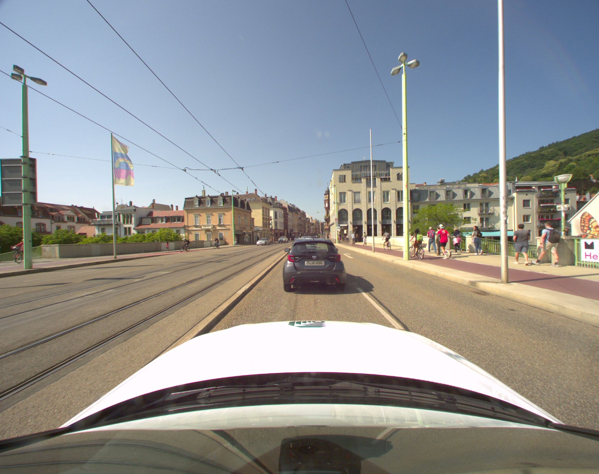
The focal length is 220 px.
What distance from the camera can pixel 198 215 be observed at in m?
48.7

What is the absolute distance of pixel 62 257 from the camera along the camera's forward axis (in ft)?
59.7

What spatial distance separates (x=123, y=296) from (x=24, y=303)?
2.18m

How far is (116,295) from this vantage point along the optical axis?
5.85 m

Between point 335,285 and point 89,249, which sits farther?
point 89,249

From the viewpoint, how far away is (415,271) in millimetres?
9332

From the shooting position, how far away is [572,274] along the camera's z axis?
22.1ft

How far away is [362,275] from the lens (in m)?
8.63

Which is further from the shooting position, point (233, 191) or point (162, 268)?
point (233, 191)

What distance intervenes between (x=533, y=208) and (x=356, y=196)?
3190 cm

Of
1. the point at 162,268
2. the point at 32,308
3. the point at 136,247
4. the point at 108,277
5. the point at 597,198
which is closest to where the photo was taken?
the point at 32,308

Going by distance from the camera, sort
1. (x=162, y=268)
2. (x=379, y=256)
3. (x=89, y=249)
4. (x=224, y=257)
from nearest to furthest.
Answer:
(x=162, y=268) → (x=379, y=256) → (x=224, y=257) → (x=89, y=249)

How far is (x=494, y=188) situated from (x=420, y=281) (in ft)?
162

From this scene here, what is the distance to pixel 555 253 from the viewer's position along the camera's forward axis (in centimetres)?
886

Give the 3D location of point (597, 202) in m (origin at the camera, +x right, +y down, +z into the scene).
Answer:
(41.58, -4.68, 31.73)

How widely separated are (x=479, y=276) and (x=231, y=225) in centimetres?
4576

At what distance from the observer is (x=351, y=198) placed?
44.8m

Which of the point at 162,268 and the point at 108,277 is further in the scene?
the point at 162,268

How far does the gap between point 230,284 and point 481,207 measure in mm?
51478

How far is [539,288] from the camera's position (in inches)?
210

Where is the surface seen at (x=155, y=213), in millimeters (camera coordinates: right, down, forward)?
(-35774, -5272, 54148)

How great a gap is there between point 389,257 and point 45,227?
9461 cm

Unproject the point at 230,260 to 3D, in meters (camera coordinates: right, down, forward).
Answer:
(-4.82, 1.60, 14.73)
